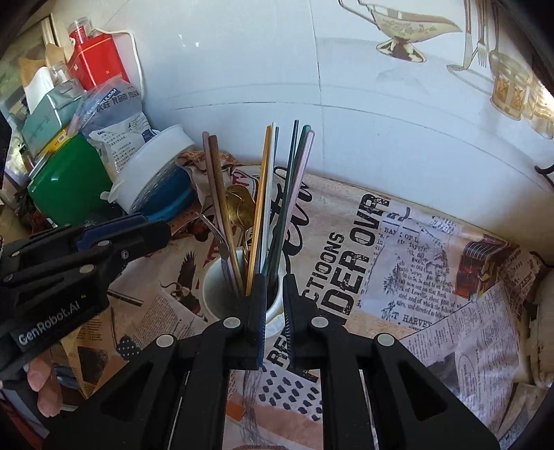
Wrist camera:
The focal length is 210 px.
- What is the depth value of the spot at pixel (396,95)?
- Depth: 18.2 cm.
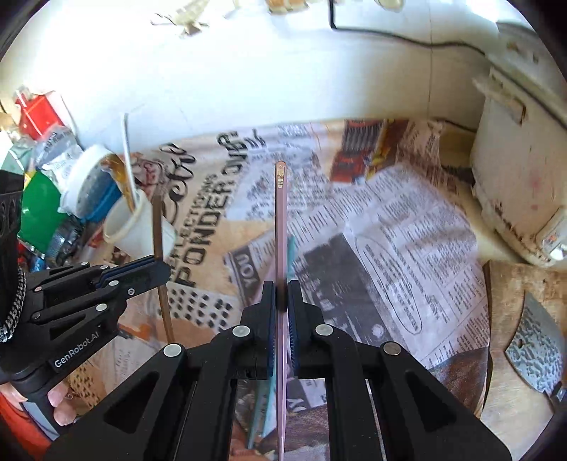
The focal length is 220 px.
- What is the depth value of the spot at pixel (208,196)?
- Depth: 36.2 cm.
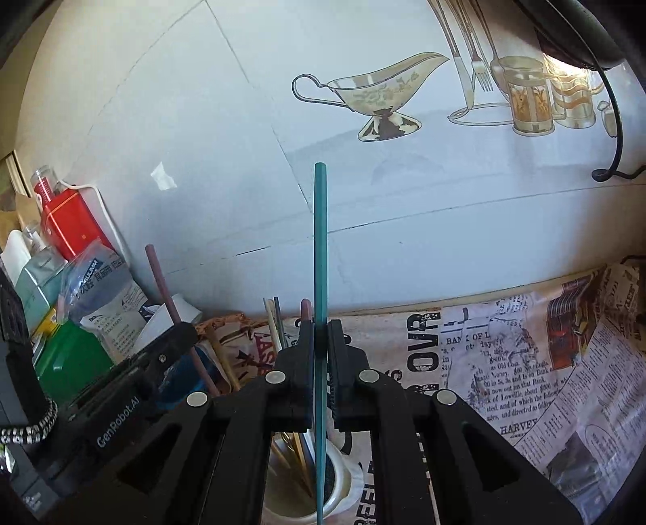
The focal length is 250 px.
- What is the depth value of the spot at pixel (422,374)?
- Depth: 27.0 cm.
